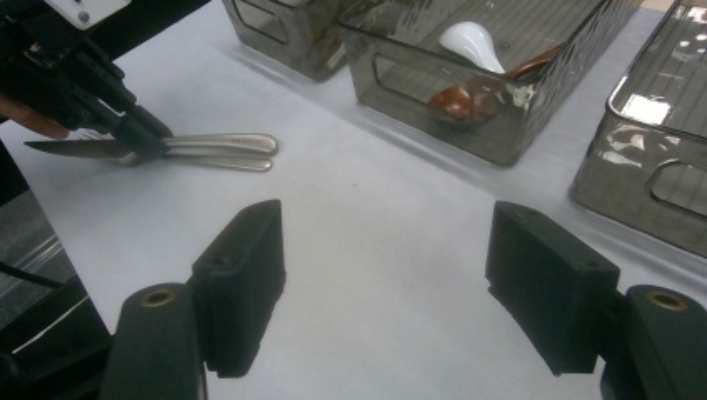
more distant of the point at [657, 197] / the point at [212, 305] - The point at [657, 197].
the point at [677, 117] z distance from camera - 10.1 inches.
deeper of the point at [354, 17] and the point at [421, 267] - The point at [354, 17].
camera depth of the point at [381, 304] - 8.7 inches.
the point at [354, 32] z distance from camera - 10.3 inches.
